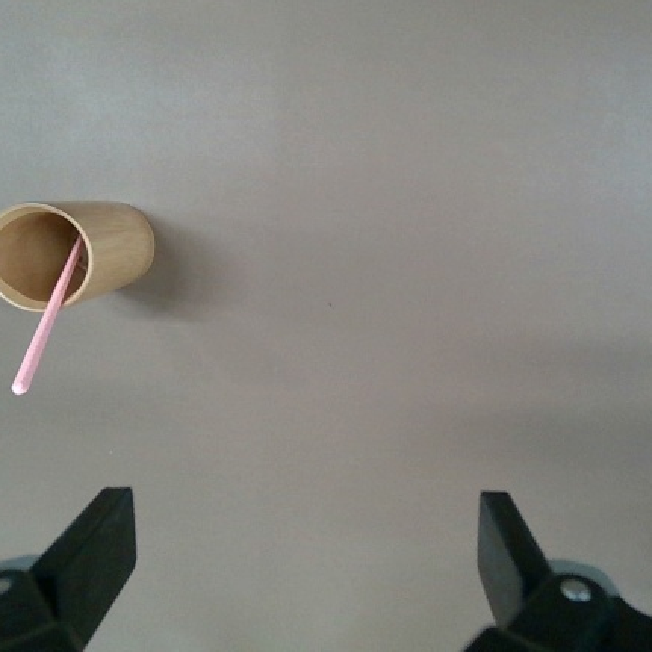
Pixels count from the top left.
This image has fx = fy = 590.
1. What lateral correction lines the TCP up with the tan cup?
Left: 24.6cm.
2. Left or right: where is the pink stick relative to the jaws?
Left.
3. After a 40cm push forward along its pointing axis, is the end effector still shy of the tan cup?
No.
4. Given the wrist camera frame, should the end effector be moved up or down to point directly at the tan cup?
Up.
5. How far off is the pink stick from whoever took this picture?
36.5cm.
